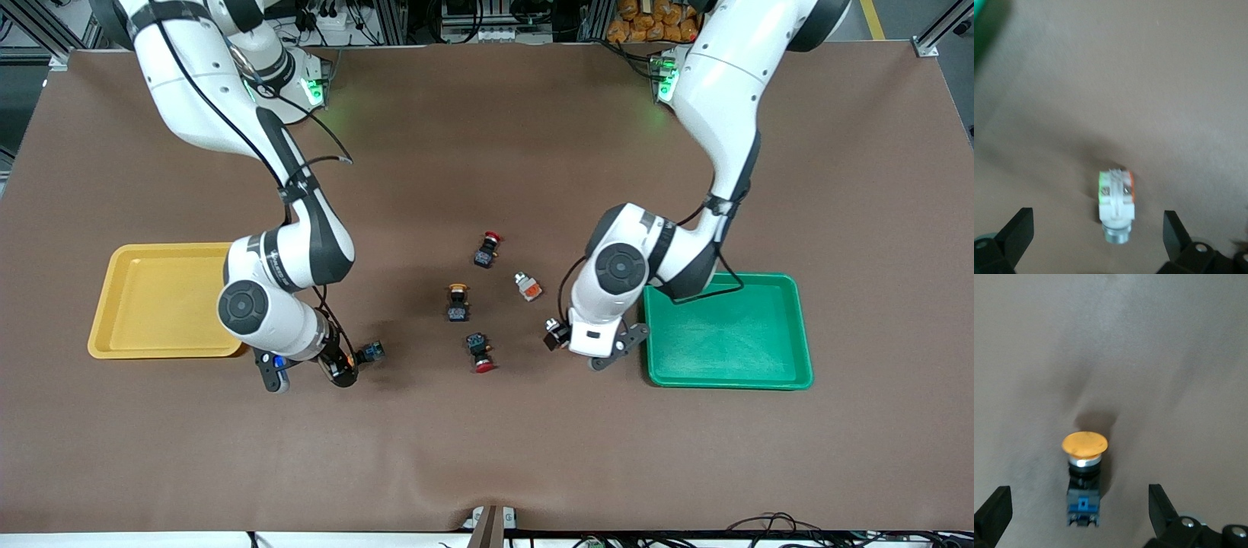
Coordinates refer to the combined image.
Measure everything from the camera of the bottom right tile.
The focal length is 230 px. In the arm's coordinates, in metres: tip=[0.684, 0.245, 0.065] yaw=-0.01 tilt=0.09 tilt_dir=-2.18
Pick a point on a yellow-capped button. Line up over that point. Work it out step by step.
Yellow-capped button: at (1083, 469)
Where the gripper would land: (1084, 467)
Error right in the image ≈ -0.001 m
Error up in the image ≈ -0.002 m
Image right, in the arm's axes = (cos(yaw), sin(yaw)) = (cos(-0.01), sin(-0.01)) = (1.000, -0.010)
Image up, in the arm's axes = (-sin(yaw), cos(yaw)) = (0.010, 1.000)
Move = error right × image right + error up × image up = -0.001 × (1.000, -0.010) + (-0.002) × (0.010, 1.000) = (-0.001, -0.002) m
Goal = tip + move = (0.684, 0.245) + (-0.001, -0.002) = (0.683, 0.243) m
Length of the move = √((-0.001)² + (-0.002)²) = 0.002 m
Lined up before moving (within 0.02 m)? 0.002 < 0.02, so yes
